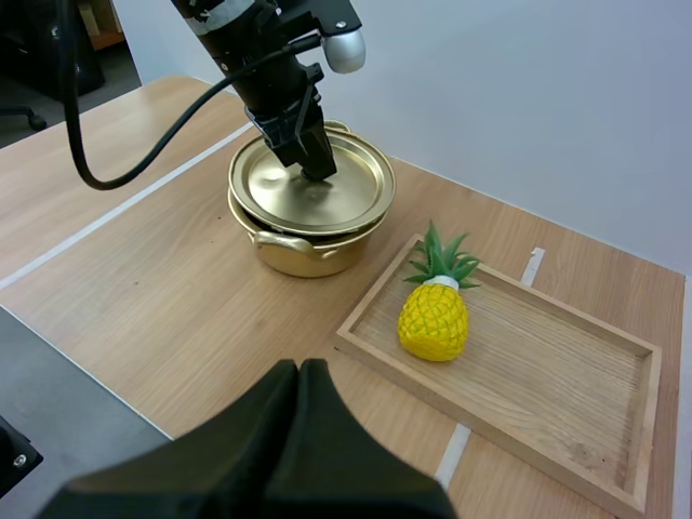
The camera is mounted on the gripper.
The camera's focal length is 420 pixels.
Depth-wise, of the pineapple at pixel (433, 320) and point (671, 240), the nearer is the pineapple at pixel (433, 320).
